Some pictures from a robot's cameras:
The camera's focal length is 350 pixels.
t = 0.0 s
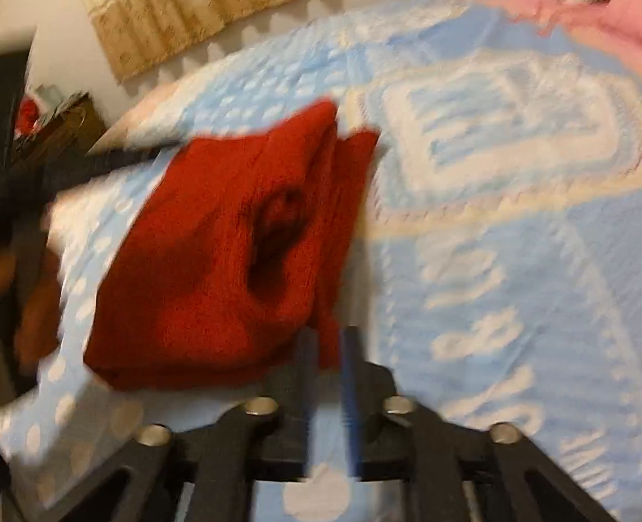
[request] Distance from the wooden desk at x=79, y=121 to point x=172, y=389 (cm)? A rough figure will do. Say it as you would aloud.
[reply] two hundred forty-five centimetres
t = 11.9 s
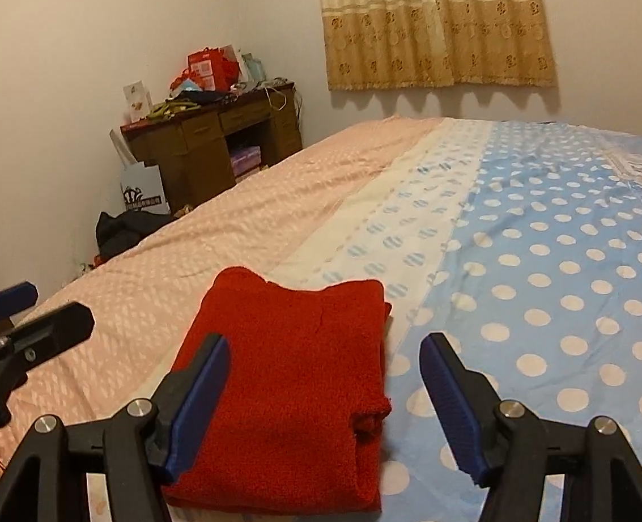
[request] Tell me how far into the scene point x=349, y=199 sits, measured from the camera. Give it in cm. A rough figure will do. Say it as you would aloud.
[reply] sixty-five centimetres
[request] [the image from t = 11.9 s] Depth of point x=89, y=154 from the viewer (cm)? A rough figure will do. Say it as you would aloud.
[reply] one hundred sixty-four centimetres
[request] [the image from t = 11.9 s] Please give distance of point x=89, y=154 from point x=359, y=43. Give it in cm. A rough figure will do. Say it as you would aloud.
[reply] one hundred eighty-two centimetres
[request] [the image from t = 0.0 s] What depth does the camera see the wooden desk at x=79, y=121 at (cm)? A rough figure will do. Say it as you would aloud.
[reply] one hundred eighty centimetres
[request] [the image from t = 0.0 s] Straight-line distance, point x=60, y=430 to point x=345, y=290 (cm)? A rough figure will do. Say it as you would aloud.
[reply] twenty-four centimetres
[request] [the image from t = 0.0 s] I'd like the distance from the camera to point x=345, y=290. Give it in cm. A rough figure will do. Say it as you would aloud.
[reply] twenty centimetres
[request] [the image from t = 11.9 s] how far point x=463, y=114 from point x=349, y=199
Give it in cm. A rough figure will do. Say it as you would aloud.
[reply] one hundred seventy-three centimetres
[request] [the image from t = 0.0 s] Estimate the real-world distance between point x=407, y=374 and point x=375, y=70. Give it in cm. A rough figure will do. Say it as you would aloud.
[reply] forty-two centimetres
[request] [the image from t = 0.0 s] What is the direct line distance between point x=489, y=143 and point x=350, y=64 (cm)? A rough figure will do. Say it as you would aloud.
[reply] thirty-three centimetres
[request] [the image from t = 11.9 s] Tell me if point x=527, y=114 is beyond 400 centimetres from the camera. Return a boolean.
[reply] false
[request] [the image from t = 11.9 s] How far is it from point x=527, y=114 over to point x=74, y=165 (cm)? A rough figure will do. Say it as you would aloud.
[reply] two hundred sixty-nine centimetres
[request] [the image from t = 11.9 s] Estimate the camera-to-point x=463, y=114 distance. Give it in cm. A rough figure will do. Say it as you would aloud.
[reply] one hundred ninety-three centimetres
